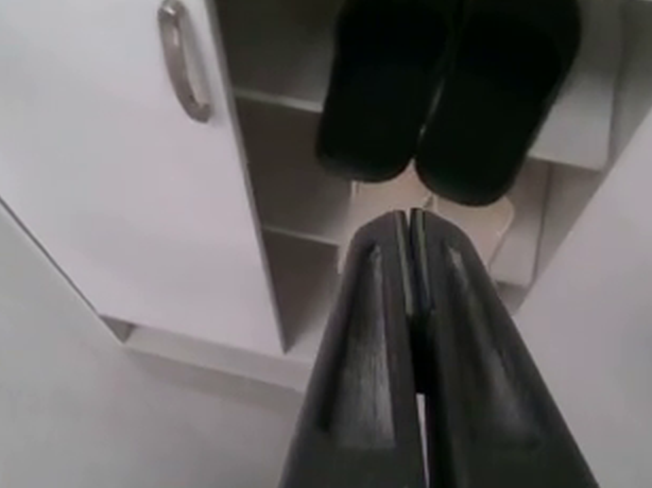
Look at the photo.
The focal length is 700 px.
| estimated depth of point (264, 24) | 67.6 centimetres |
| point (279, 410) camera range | 112.2 centimetres |
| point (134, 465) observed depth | 109.8 centimetres |
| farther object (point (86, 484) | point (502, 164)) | point (86, 484) |
